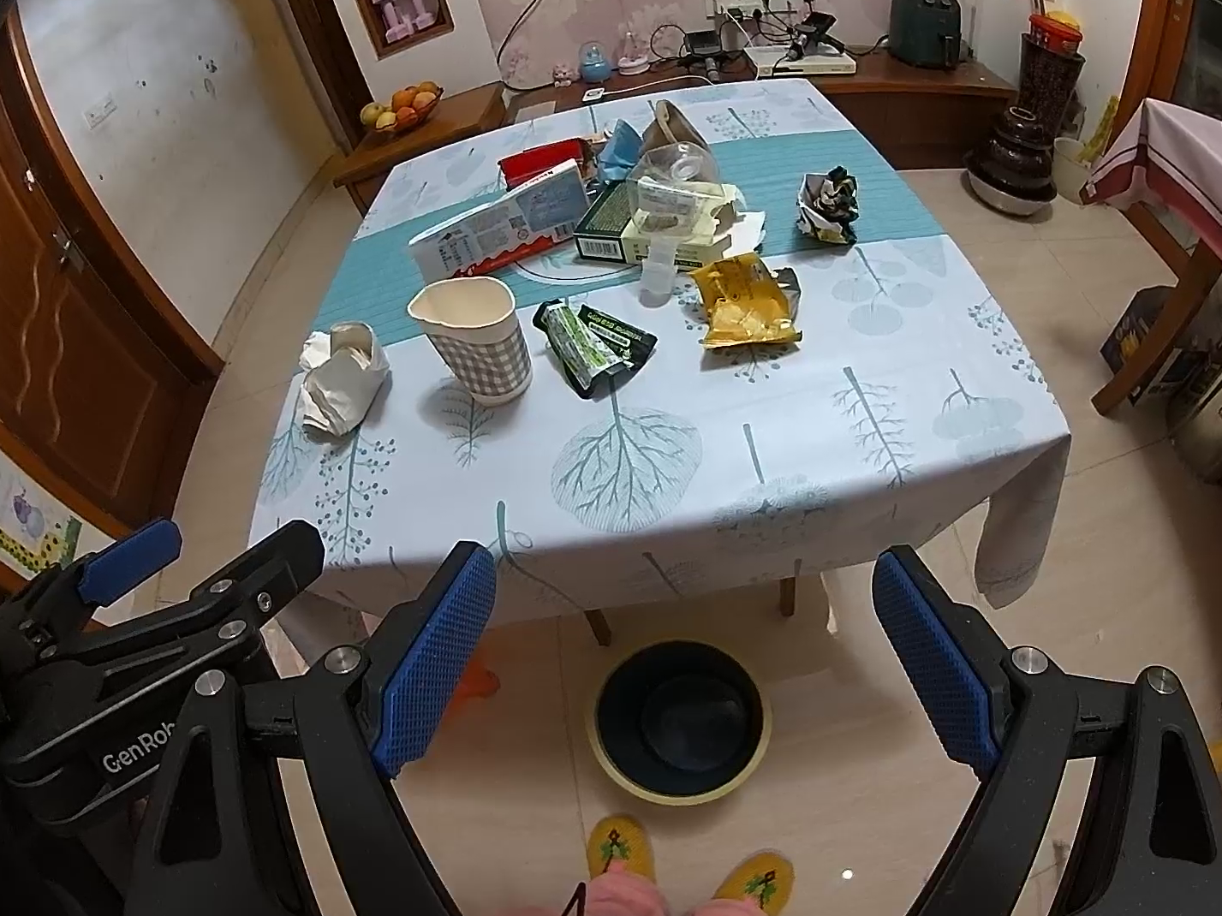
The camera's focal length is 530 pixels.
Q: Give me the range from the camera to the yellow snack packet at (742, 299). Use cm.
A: 39.9 centimetres.
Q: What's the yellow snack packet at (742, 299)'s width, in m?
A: 0.063 metres.
